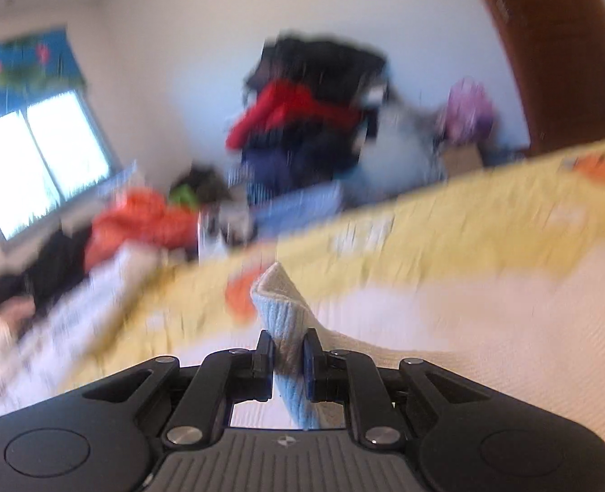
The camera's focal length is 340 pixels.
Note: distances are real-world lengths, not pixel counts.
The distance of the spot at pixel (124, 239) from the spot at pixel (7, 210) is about 1.53 metres.
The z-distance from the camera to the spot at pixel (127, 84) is 2.40 metres.
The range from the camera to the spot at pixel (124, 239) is 0.84 metres.
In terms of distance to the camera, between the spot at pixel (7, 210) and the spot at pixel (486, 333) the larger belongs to the spot at pixel (7, 210).
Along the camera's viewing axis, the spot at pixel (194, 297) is 0.53 metres out.
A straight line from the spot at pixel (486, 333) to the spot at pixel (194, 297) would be 0.44 metres long.
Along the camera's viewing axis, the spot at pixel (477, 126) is 1.53 metres out.
